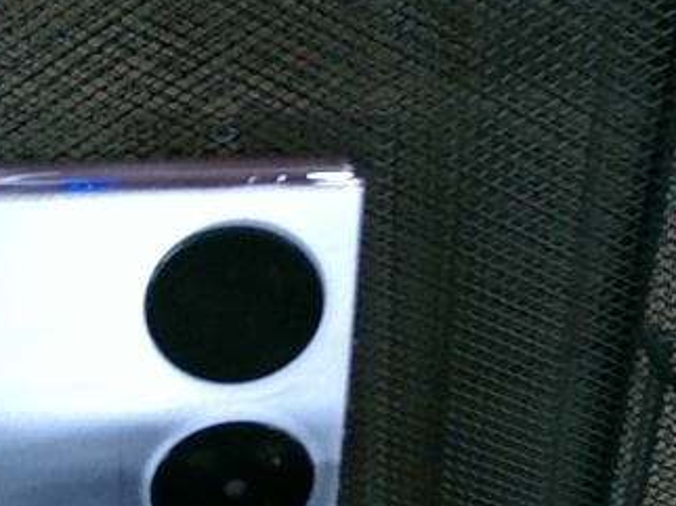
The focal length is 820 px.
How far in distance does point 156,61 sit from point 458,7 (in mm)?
77

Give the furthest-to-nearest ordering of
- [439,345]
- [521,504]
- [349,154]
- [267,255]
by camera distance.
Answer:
[521,504]
[439,345]
[349,154]
[267,255]

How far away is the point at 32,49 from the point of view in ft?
0.640

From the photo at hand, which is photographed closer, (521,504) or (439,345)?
(439,345)

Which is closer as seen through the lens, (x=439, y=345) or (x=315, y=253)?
(x=315, y=253)

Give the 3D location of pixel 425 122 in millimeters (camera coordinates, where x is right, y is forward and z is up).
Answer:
(22, 218, 34)

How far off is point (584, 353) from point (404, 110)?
0.319 ft

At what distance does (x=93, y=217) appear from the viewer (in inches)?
5.19

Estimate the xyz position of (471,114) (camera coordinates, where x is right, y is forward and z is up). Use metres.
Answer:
(0.034, 0.219, 0.037)

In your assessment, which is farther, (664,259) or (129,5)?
(664,259)

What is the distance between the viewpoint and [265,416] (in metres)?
0.151

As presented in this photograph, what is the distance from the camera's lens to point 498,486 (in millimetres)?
273

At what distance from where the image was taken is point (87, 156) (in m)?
0.209

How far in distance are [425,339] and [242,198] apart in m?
0.125

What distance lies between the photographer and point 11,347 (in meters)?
0.139

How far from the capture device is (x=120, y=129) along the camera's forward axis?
0.207 meters

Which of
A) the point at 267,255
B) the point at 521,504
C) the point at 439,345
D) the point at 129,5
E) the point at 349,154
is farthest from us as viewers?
the point at 521,504

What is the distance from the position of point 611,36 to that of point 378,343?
105 millimetres

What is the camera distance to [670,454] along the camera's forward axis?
0.243 meters

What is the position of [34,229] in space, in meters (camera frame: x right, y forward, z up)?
(-0.051, 0.132, 0.004)

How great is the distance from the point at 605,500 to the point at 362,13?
0.178 meters

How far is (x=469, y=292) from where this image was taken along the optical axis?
0.242 metres

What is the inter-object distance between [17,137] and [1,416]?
8.9cm
